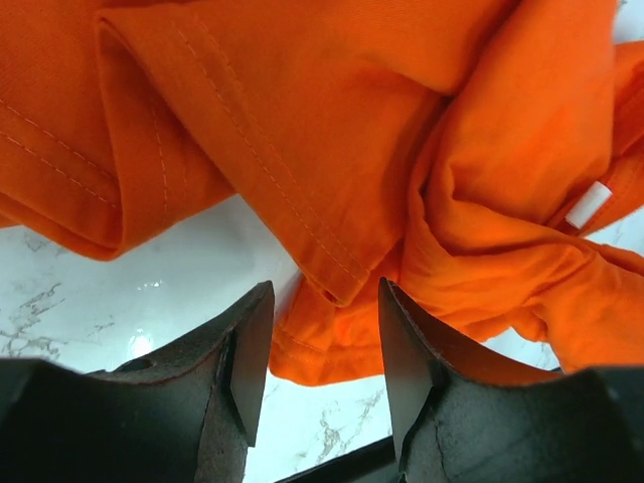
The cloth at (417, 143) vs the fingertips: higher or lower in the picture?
Higher
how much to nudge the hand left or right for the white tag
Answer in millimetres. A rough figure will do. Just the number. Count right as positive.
151
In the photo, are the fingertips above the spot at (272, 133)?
No
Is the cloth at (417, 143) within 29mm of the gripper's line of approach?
No
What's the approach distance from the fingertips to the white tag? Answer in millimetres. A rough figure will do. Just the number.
77
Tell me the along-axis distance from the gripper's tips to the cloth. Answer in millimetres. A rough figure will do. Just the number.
49
